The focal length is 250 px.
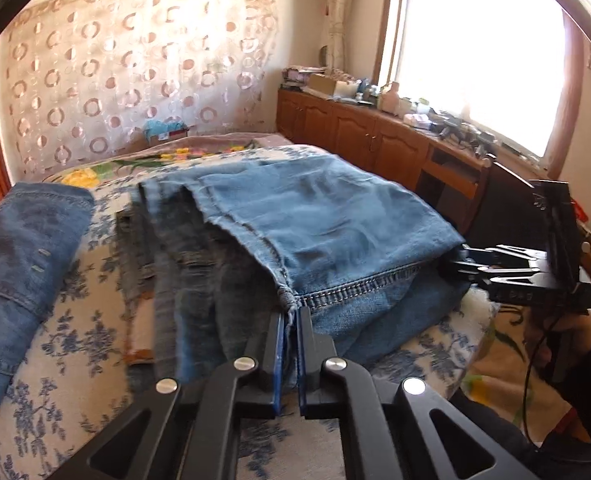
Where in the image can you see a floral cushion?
(68,325)

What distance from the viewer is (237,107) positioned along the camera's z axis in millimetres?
1859

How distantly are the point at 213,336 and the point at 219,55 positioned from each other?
209.5 cm

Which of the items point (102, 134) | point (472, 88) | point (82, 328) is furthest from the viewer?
point (102, 134)

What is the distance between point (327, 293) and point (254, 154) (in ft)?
1.168

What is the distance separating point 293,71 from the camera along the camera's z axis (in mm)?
1800

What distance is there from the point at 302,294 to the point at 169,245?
4.34 inches

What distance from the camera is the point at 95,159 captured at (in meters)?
1.405

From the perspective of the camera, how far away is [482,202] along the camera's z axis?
2.112 ft

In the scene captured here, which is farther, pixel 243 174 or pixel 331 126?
pixel 331 126

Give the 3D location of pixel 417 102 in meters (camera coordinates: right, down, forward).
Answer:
(0.796, -0.904, 1.331)

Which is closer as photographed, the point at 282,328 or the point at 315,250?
the point at 282,328

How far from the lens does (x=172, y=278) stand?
0.161m

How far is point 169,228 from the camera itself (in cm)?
18.8

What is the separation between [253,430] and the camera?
12.1 centimetres

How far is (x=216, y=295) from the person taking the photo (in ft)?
0.474

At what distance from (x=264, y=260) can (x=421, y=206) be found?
0.200 metres

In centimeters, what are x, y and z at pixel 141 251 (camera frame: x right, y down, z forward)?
(-13.5, 0.9, 19.3)
